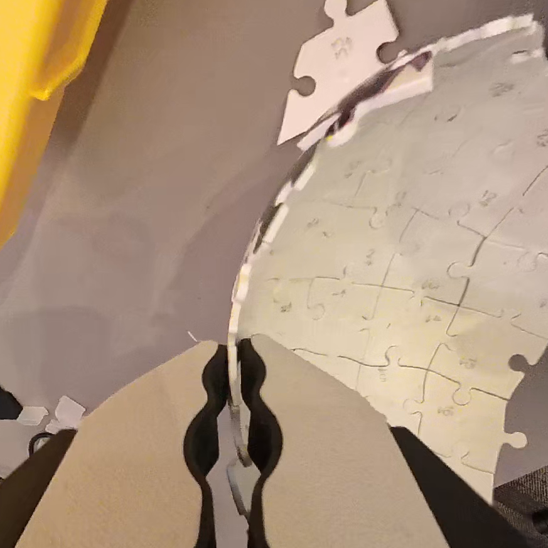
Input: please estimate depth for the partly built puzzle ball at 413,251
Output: 17 cm
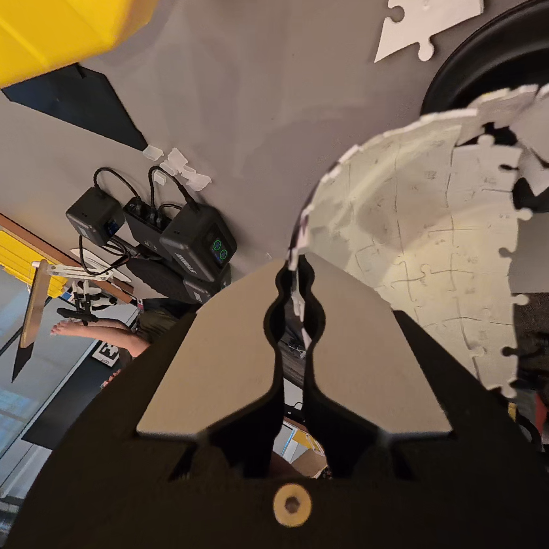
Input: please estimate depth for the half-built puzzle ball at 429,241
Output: 17 cm
